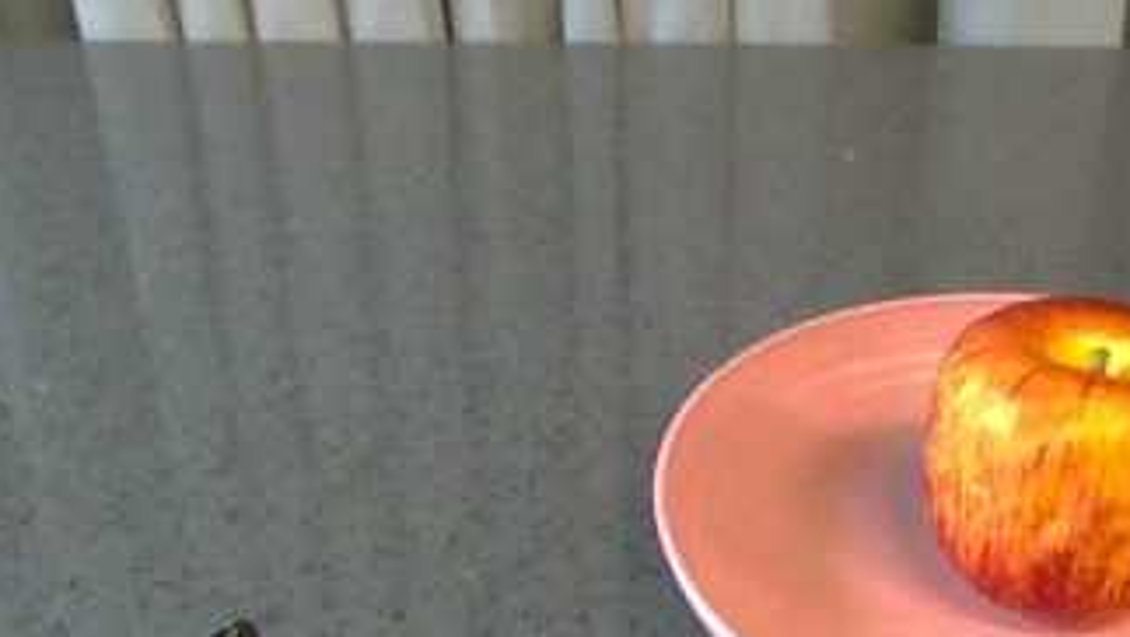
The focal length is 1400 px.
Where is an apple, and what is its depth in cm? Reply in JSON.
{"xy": [1082, 435], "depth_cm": 28.9}
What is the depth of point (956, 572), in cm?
34.0
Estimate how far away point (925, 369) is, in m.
0.41
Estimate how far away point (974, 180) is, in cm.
57.2
